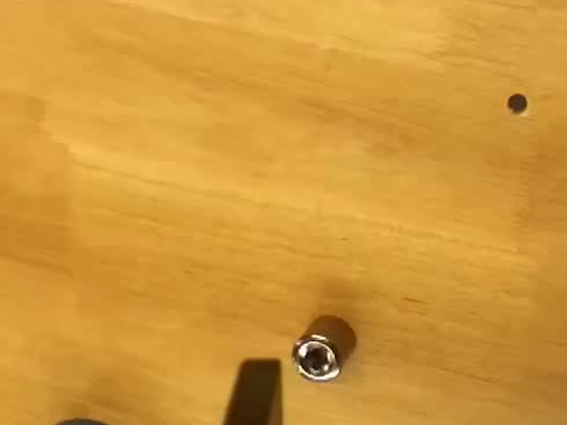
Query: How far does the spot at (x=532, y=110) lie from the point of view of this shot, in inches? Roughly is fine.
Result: 15
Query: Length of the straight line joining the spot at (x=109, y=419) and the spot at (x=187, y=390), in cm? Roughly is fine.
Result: 6
